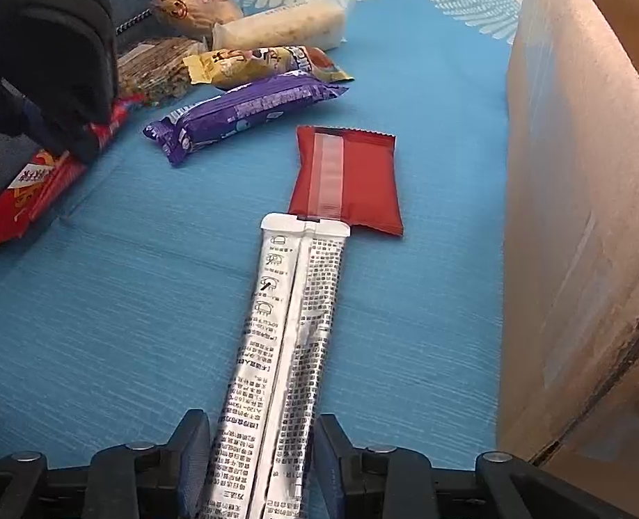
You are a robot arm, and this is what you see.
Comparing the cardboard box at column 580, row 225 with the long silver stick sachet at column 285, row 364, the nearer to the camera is the cardboard box.
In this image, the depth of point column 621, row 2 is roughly 0.313 metres.
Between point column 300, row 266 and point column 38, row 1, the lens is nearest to point column 38, row 1.
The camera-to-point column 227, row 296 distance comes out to 0.221 metres.
